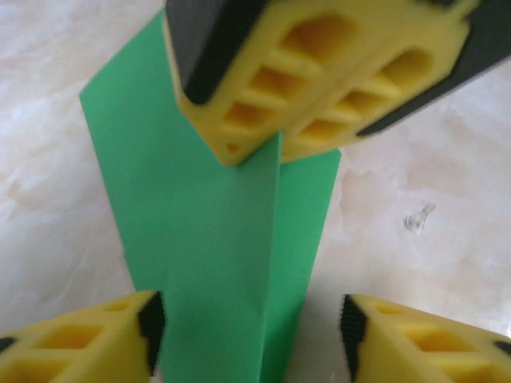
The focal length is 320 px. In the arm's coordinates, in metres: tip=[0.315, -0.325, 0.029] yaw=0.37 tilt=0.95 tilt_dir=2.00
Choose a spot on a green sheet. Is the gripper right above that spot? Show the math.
Green sheet: at (201, 254)
Going straight down, the gripper lands at: (252, 308)
Error right in the picture ≈ -0.016 m
Error up in the picture ≈ 0.016 m
Picture right, in the arm's axes = (cos(yaw), sin(yaw)) = (cos(0.37), sin(0.37)) = (0.932, 0.362)
Picture up, in the arm's axes = (-sin(yaw), cos(yaw)) = (-0.362, 0.932)
Move = error right × picture right + error up × picture up = -0.016 × (0.932, 0.362) + 0.016 × (-0.362, 0.932) = (-0.021, 0.009) m
New position = tip + move = (0.315, -0.325) + (-0.021, 0.009) = (0.294, -0.316) m
Distance to move = √((-0.021)² + 0.009²) = 0.023 m
Lined up (within 0.02 m)? 0.023 ≥ 0.02, so no
